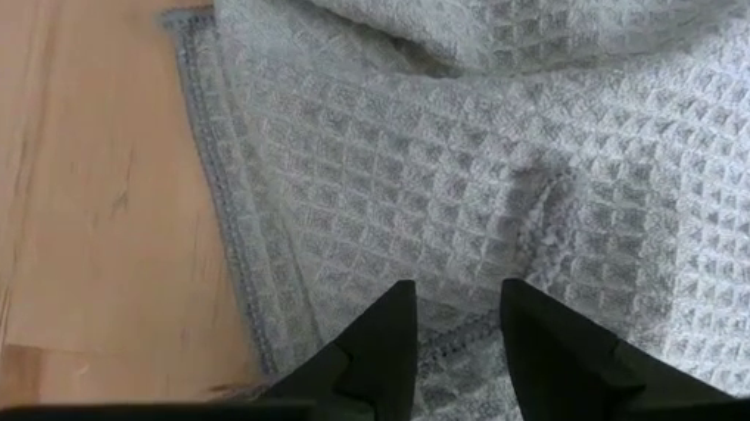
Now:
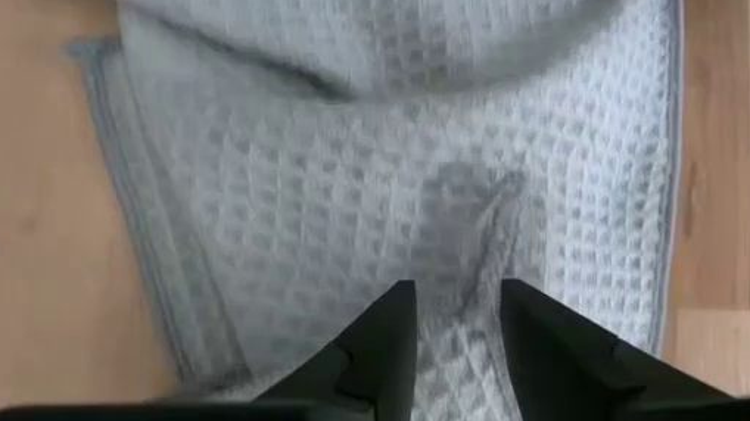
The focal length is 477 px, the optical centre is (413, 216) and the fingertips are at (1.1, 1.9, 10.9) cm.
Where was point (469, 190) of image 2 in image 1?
[587, 184]
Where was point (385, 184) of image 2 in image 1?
[494, 174]
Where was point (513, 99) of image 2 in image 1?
[651, 81]
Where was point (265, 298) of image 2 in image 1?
[351, 292]
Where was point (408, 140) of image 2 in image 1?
[527, 125]
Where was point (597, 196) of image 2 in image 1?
[738, 199]
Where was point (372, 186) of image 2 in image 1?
[479, 175]
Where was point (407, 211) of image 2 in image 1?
[516, 203]
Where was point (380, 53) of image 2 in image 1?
[490, 22]
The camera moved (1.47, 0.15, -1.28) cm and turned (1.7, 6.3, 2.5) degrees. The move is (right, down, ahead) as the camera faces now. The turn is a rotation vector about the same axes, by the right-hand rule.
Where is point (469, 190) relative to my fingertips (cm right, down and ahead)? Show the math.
In image 1: (587, 184)
Lens distortion: small
With the camera's turn undone = (587, 184) rotated by (-1.7, -6.3, -2.5) degrees = (528, 193)
Disparity in x = 528 - 469 = 59 px
Pixels from centre = 528 - 413 = 115 px
Depth = (focal length * move right - pixels from centre * move ahead) / disparity = (477 * 1.47 - 115 * (-1.28)) / 59 = (701.19 - (-147.2)) / 59 = 848.39 / 59 = 14.4 cm
Right of the camera = (x - centre x) * depth / focal length = (469 - 413) * 14.4 / 477 = 1.7 cm
Down from the camera = (y - centre y) * depth / focal length = (190 - 216) * 14.4 / 477 = -0.8 cm
Offset = (right, down, depth) - fingertips = (1.7, -0.8, 14.4) - (1.1, 1.9, 10.9) = (0.6, -2.7, 3.5) cm
Between the fingers? no
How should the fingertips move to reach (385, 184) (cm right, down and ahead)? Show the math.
In image 1: (494, 174)
Lens distortion: small
With the camera's turn undone = (494, 174) rotated by (-1.7, -6.3, -2.5) degrees = (439, 186)
Disparity in x = 439 - 385 = 54 px
Pixels from centre = 439 - 413 = 26 px
Depth = (focal length * move right - pixels from centre * move ahead) / disparity = (477 * 1.47 - 26 * (-1.28)) / 54 = (701.19 - (-33.28)) / 54 = 734.47 / 54 = 13.6 cm
Right of the camera = (x - centre x) * depth / focal length = (385 - 413) * 13.6 / 477 = -0.8 cm
Down from the camera = (y - centre y) * depth / focal length = (184 - 216) * 13.6 / 477 = -0.9 cm
Offset = (right, down, depth) - fingertips = (-0.8, -0.9, 13.6) - (1.1, 1.9, 10.9) = (-1.9, -2.8, 2.7) cm
Between the fingers? no
